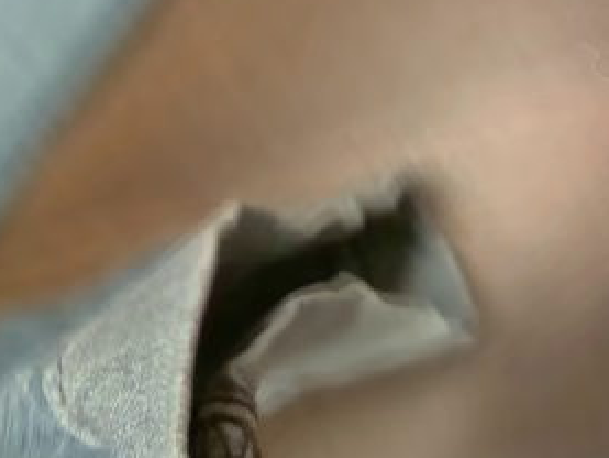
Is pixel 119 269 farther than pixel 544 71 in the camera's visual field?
Yes

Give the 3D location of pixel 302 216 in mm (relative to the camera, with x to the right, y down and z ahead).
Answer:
(-2, -4, 268)

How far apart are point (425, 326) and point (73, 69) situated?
18.1cm

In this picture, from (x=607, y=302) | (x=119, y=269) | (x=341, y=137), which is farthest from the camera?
(x=119, y=269)

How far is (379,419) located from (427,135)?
10.2 centimetres

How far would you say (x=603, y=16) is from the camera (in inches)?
9.76

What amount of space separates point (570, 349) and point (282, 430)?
0.340 feet

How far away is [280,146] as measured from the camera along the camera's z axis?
10.84 inches

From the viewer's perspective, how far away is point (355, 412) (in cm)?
26.3

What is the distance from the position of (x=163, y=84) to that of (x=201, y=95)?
0.058 ft

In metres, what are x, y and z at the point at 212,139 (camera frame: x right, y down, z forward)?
(-0.037, -0.035, 0.283)

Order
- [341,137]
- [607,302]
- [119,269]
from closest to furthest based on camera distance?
[607,302], [341,137], [119,269]

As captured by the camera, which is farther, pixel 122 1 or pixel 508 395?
pixel 122 1

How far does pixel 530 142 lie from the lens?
0.827ft

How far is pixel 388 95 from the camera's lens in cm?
26.5

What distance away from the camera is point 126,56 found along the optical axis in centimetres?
29.5

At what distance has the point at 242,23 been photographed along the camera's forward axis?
0.281 m

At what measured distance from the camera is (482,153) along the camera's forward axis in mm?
256

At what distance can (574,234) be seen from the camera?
247 mm

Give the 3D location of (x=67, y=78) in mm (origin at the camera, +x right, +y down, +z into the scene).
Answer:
(-104, -66, 302)

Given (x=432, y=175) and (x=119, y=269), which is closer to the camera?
(x=432, y=175)

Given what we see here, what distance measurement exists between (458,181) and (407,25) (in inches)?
2.32

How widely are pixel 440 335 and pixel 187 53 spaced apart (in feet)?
0.480
